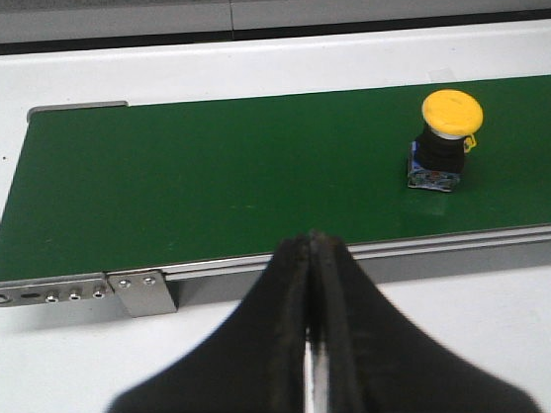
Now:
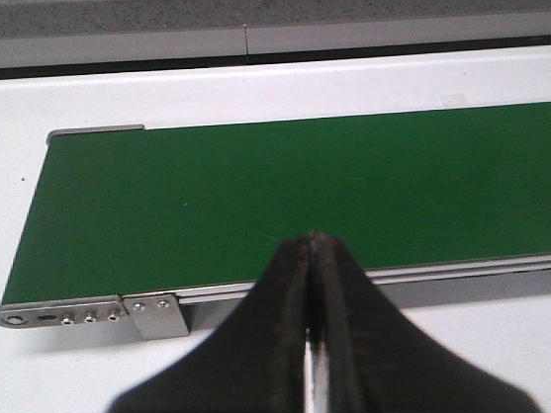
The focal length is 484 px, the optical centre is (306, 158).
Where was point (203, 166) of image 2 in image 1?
[188, 142]
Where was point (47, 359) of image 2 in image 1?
[33, 337]
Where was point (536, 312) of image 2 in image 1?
[522, 284]
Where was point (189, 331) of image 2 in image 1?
[177, 307]
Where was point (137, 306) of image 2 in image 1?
[123, 283]
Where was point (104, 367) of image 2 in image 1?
[91, 344]
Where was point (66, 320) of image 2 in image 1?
[51, 298]
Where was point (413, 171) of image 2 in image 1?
[401, 145]
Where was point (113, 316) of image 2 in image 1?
[98, 293]
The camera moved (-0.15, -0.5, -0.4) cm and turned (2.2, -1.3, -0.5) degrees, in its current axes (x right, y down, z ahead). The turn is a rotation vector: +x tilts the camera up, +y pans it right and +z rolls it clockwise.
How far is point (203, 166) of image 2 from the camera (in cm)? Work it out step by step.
In image 1: (188, 142)
Lens distortion: small
Corrected for the turn = (188, 142) rotated by (-2.2, 1.3, 0.5) degrees = (200, 160)
Shift in y = 160 − 166 = -6 px, too small to triangulate
Depth by eye ≈ 38.5 cm
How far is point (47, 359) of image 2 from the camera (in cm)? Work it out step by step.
In image 1: (33, 337)
Lens distortion: small
Corrected for the turn = (33, 337) rotated by (-2.2, 1.3, 0.5) degrees = (42, 354)
Shift in x = 42 − 47 = -5 px, too small to triangulate
Depth by eye ≈ 35.2 cm
